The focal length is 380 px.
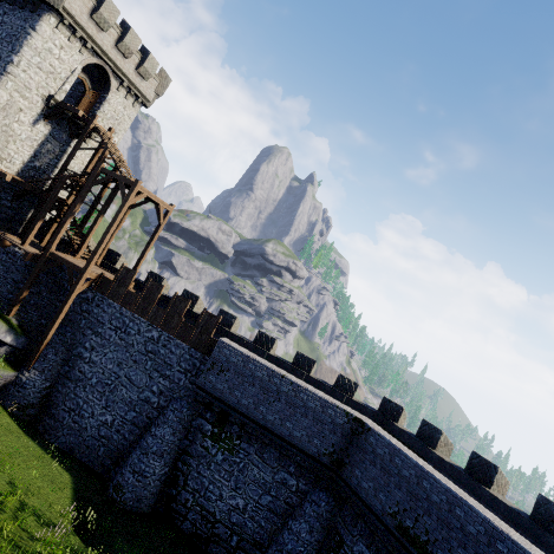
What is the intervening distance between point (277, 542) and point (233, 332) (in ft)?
37.0

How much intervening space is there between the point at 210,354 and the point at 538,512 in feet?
52.0

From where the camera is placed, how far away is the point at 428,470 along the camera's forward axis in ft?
46.9

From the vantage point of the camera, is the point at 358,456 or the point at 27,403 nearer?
the point at 358,456

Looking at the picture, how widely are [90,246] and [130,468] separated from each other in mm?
14963

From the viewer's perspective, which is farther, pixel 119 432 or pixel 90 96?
pixel 90 96

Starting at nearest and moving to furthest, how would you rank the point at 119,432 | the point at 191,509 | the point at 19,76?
the point at 191,509, the point at 119,432, the point at 19,76

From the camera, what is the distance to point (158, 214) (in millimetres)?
26533

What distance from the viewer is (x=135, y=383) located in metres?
21.6

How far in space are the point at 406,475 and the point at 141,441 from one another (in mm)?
13026

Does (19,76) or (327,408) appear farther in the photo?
(19,76)

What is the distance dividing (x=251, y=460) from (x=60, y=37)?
2845 centimetres

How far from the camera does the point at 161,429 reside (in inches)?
782

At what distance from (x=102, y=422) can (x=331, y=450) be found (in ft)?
41.2

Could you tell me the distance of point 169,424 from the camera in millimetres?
19901

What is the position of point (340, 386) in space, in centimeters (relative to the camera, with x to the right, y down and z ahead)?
(388, 649, 2253)

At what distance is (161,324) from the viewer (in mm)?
21844

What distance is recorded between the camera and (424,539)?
13382mm

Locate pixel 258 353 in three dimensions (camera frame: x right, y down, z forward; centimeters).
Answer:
(-106, 473, 2383)

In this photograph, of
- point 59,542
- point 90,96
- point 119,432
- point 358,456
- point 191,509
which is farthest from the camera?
point 90,96

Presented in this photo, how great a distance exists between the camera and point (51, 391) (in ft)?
74.5

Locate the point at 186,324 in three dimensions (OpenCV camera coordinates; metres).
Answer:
(-4.92, 2.58, 21.48)

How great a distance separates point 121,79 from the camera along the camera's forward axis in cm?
3008
